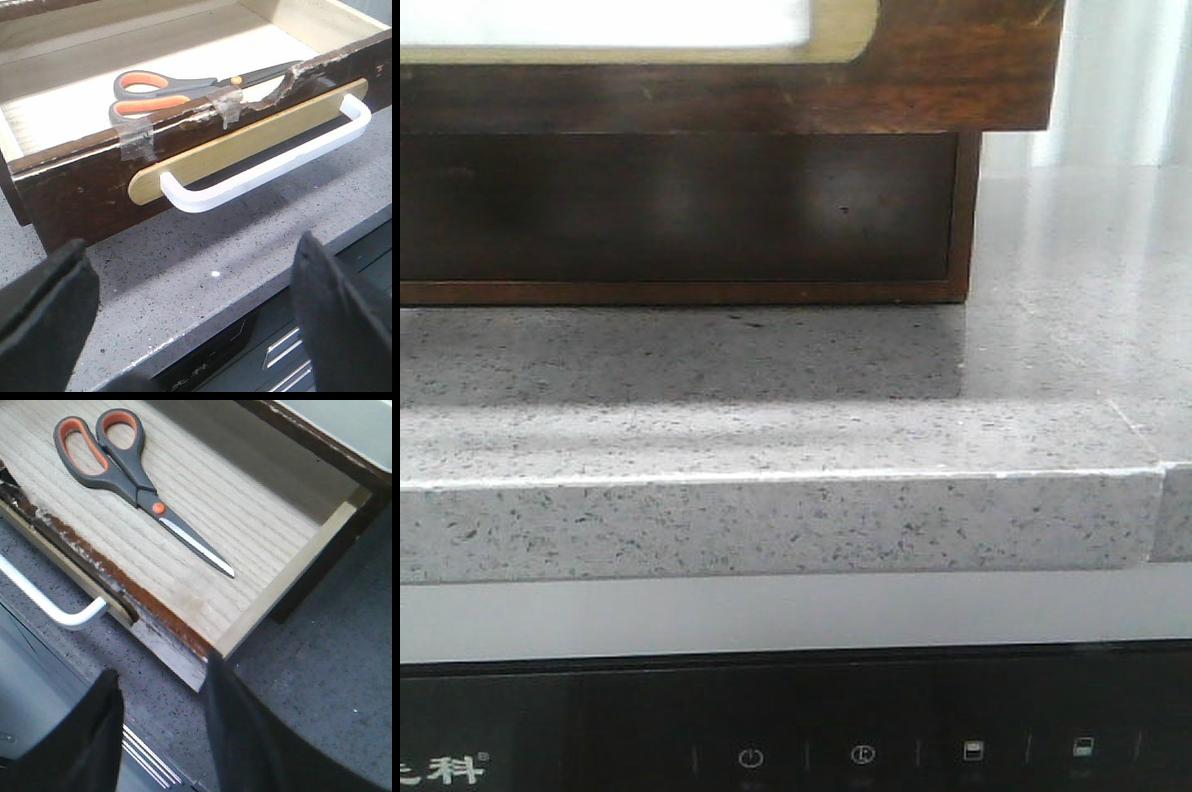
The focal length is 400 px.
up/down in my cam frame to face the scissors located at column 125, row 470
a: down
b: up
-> b: up
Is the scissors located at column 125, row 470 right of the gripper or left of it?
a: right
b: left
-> b: left
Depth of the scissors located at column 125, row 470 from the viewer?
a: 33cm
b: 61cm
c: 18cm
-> a: 33cm
